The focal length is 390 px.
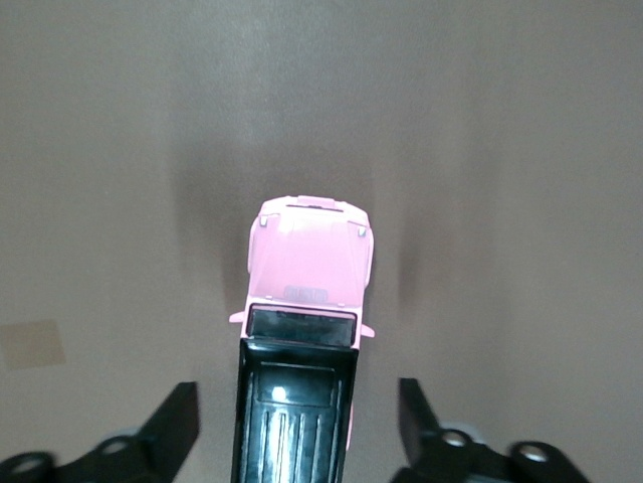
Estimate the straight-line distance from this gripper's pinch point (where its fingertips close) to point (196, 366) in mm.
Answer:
59

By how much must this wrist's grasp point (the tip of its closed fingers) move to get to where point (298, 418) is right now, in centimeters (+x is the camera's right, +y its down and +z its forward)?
(0.1, 0.1, -2.2)

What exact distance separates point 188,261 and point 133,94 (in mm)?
78

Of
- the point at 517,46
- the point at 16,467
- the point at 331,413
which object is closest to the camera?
the point at 16,467

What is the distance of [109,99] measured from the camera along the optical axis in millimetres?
171

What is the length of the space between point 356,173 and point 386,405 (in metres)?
0.114

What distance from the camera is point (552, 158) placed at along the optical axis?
0.574 ft

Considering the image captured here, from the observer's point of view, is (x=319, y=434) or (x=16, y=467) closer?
(x=16, y=467)

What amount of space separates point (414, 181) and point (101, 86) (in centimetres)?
14.5

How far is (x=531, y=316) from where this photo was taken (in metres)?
0.186

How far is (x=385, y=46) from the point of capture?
0.168 meters

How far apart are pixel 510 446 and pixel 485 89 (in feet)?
0.575

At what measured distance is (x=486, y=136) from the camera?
0.173 metres

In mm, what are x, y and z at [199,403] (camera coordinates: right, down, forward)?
(-62, 78, 193)

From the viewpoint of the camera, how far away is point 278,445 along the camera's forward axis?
0.143 m

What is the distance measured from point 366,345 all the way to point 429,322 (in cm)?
3.2

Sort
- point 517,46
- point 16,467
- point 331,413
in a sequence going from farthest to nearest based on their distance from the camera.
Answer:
point 517,46 > point 331,413 > point 16,467

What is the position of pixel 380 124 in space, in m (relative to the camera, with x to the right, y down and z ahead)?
(0.025, -0.054, 0.173)

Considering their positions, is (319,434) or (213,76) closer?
(319,434)

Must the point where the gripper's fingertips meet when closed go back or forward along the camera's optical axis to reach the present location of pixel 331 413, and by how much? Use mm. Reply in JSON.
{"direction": "back", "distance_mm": 22}

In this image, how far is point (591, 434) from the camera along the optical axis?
19.6 cm

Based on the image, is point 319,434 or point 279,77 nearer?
point 319,434

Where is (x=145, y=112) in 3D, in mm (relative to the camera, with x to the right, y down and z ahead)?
(-80, -59, 172)

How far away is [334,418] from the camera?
14.2 centimetres

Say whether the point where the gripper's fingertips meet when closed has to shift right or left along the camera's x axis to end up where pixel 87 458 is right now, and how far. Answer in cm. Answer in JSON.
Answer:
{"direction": "left", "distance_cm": 5.4}

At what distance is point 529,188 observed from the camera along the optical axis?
0.581 feet

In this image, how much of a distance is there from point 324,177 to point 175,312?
9.5 centimetres
